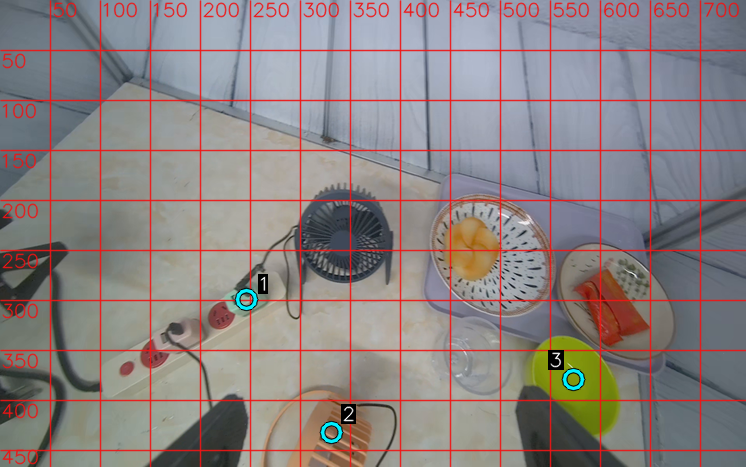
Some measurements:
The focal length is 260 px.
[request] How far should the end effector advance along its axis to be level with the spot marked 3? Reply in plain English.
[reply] 7.9 in.
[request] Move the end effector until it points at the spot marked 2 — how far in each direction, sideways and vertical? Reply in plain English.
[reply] Shift it 1.5 in to the left and 6.6 in down.
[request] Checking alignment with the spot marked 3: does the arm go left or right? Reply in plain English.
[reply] I'd say right.
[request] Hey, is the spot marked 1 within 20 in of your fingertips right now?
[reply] yes
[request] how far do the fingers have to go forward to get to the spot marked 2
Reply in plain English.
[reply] Around 3.4 in forward.
